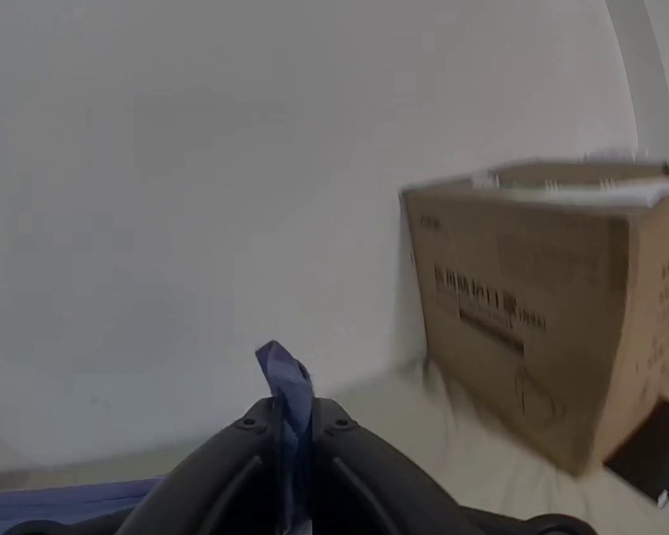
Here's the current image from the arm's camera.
The distance between the lens and pixel (x=554, y=55) is 98 centimetres.
The camera sees pixel (x=393, y=10) at a depth of 78 centimetres.
Pixel (x=393, y=10) and pixel (x=554, y=55) sit about 67 centimetres from each other.
Pixel (x=521, y=394) lies at a distance from pixel (x=441, y=94) of about 76 centimetres.
Along the camera's viewing axis, pixel (x=15, y=154) is 57 centimetres out.
The distance from pixel (x=208, y=383) to pixel (x=15, y=154) is 75 centimetres.
Seen from the camera, pixel (x=441, y=94) lies at a depth of 87 centimetres.
